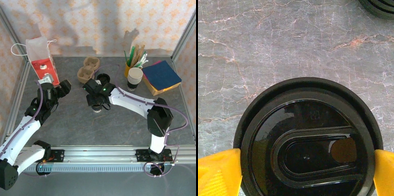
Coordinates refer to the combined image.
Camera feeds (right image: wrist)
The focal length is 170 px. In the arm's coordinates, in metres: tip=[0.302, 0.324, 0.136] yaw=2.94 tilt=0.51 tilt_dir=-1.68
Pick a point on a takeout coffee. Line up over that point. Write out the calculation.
Takeout coffee: pixel (308, 143)
Going straight down, the gripper lands at: (308, 158)
Error right in the picture ≈ 0.001 m
Error up in the picture ≈ 0.007 m
Picture right, in the arm's axes = (cos(yaw), sin(yaw)) = (cos(2.94), sin(2.94)) = (-0.980, 0.200)
Picture up, in the arm's axes = (-sin(yaw), cos(yaw)) = (-0.200, -0.980)
Move = error right × picture right + error up × picture up = 0.001 × (-0.980, 0.200) + 0.007 × (-0.200, -0.980) = (-0.002, -0.007) m
Target = tip + move = (0.302, 0.324) + (-0.002, -0.007) = (0.300, 0.317) m
Length of the move = √((-0.002)² + (-0.007)²) = 0.007 m
Lined up before the move (within 0.02 m)? 0.007 < 0.02, so yes
